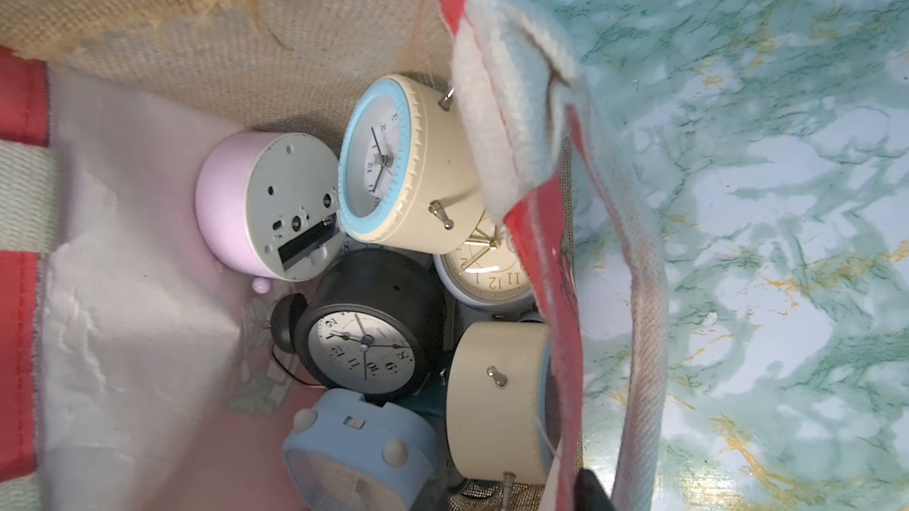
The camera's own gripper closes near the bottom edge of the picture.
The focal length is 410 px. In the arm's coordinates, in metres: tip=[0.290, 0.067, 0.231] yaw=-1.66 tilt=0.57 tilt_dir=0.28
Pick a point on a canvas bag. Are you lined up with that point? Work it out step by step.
Canvas bag: pixel (268, 18)
Where the gripper would land: (559, 356)
Offset right in the picture ≈ -0.082 m
Offset up in the picture ≈ 0.131 m
Picture right, in the arm's axes = (cos(yaw), sin(yaw)) = (cos(-1.66), sin(-1.66)) = (-0.089, -0.996)
Picture up, in the arm's axes = (-sin(yaw), cos(yaw)) = (0.996, -0.089)
Move = offset right × picture right + offset up × picture up = -0.082 × (-0.089, -0.996) + 0.131 × (0.996, -0.089) = (0.138, 0.070) m
New position = tip + move = (0.290, 0.067) + (0.138, 0.070) = (0.428, 0.137) m
Distance to move = √(0.138² + 0.070²) = 0.155 m
Lined up (within 0.02 m)? 0.155 ≥ 0.02, so no
